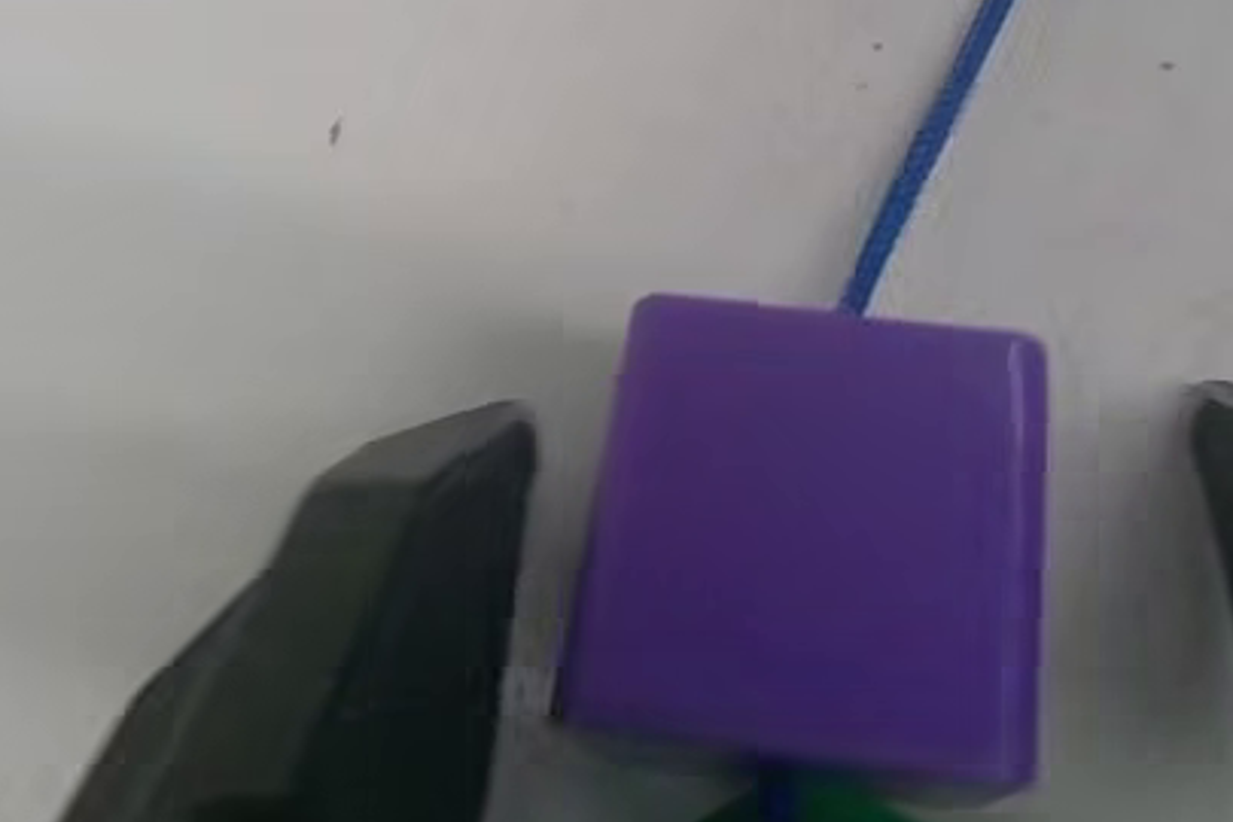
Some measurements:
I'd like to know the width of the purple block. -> approx. 0.029 m
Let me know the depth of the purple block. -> approx. 0.077 m
